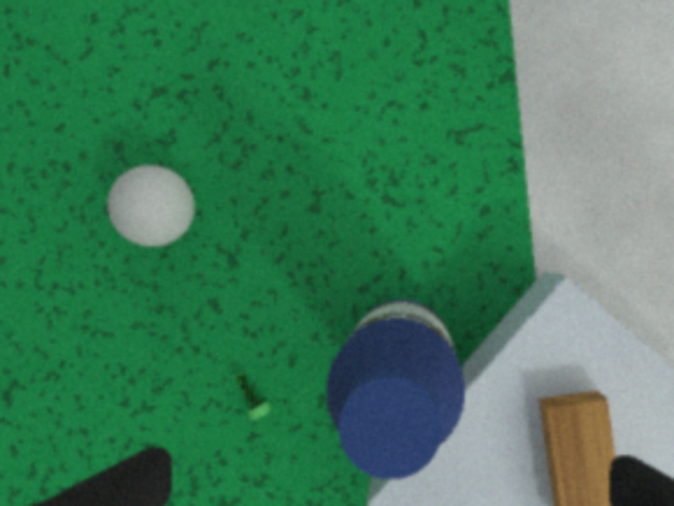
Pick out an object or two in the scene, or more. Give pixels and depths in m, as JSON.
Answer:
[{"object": "bottle", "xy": [393, 400], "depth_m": 0.188}, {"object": "ball", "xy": [152, 205], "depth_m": 0.318}, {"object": "block", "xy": [579, 458], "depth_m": 0.268}, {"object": "bolt", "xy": [252, 398], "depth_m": 0.345}, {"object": "box", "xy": [505, 465], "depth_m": 0.288}]

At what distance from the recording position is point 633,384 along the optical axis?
280 mm

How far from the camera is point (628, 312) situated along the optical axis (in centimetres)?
32.8

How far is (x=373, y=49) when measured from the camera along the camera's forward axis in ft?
1.124

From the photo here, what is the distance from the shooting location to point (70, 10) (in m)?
0.362

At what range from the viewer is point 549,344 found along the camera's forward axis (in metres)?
0.285

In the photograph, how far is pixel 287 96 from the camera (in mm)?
348

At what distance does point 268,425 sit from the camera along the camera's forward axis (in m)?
0.351
